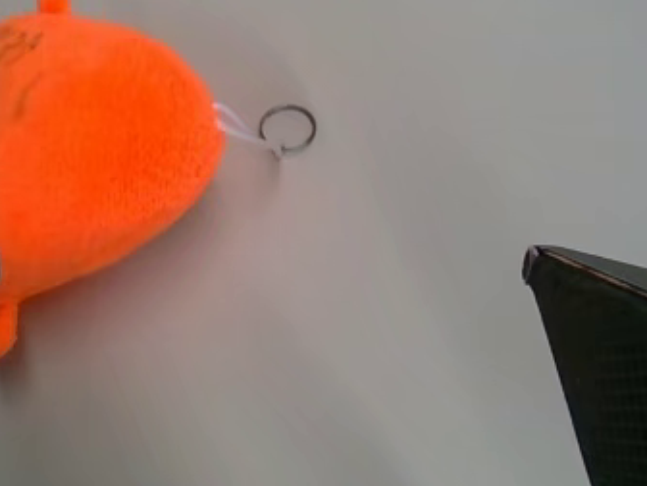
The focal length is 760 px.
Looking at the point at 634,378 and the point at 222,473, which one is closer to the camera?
the point at 634,378

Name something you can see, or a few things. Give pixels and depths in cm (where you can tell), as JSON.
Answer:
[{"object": "small key ring", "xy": [287, 130]}, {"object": "orange toy", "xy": [52, 153], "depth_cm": 16.4}]

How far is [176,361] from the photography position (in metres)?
0.199

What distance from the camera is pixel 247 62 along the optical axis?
9.15 inches

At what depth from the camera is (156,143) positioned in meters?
0.177

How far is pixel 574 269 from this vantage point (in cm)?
9.7

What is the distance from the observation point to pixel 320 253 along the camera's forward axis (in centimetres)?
20.9

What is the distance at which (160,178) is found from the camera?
17.9 cm

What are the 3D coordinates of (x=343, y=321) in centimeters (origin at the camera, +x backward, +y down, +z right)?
(-20.0, 2.0, 0.5)

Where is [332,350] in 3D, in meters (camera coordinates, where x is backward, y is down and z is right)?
(-0.197, 0.027, 0.002)

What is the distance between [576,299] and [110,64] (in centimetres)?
12.0

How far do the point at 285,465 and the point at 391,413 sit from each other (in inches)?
1.11

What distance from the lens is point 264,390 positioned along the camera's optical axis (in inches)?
7.65

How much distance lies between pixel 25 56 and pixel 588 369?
13.8cm

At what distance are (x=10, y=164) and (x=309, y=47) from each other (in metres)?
0.108

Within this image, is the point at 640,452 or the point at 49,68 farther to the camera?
the point at 49,68

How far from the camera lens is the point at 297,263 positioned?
208mm
